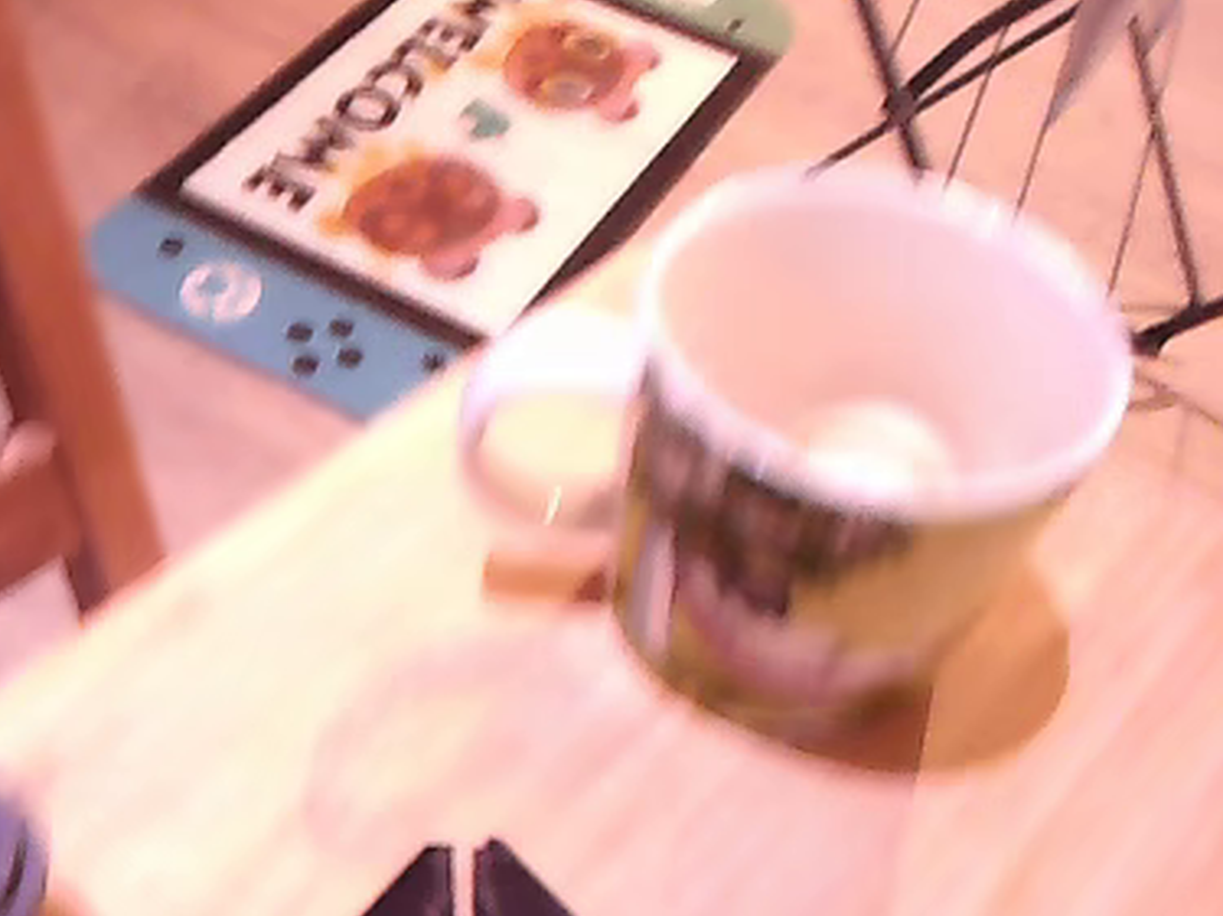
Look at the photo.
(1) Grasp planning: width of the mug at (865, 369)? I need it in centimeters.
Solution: 10.4cm
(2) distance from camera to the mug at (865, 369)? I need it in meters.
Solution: 0.294m
